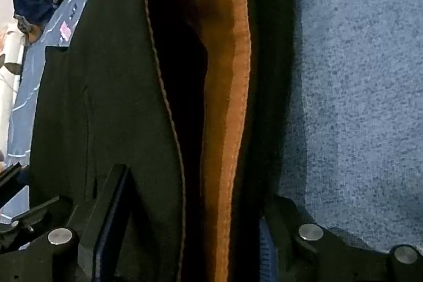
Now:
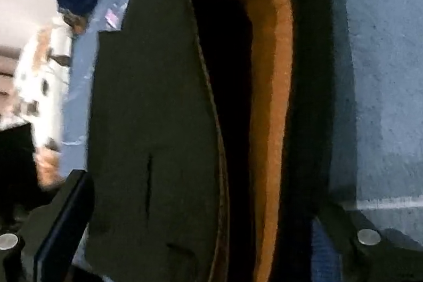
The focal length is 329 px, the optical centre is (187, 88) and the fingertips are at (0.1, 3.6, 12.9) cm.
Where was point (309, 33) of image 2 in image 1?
[268, 67]
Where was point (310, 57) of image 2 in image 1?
[267, 93]
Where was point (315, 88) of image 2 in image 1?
[270, 128]
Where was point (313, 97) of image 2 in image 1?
[267, 138]
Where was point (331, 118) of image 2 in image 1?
[282, 166]
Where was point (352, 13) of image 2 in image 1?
[311, 54]
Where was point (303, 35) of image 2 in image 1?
[261, 69]
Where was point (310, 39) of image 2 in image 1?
[269, 74]
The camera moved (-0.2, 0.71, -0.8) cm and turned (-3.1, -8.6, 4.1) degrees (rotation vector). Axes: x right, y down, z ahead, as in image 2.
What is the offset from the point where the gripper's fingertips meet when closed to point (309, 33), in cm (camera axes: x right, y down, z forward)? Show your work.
Same point in image 1: (268, 67)
Lens distortion: too large to triangulate
Estimated depth ≈ 12.1 cm
Right of the camera ≈ 4.7 cm
Down from the camera ≈ -2.2 cm
Offset = (right, down, depth) - fingertips = (4.7, -2.2, 12.1) - (0.1, 3.6, 12.9) = (4.6, -5.8, -0.8) cm
If I closed now, would that point be between the fingertips? no
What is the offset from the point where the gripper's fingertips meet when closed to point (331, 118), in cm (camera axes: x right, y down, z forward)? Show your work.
Same point in image 1: (282, 166)
Lens distortion: too large to triangulate
Estimated depth ≈ 11.4 cm
Right of the camera ≈ 5.3 cm
Down from the camera ≈ 1.1 cm
Offset = (right, down, depth) - fingertips = (5.3, 1.1, 11.4) - (0.1, 3.6, 12.9) = (5.2, -2.5, -1.5) cm
If I closed now, would that point be between the fingertips? no
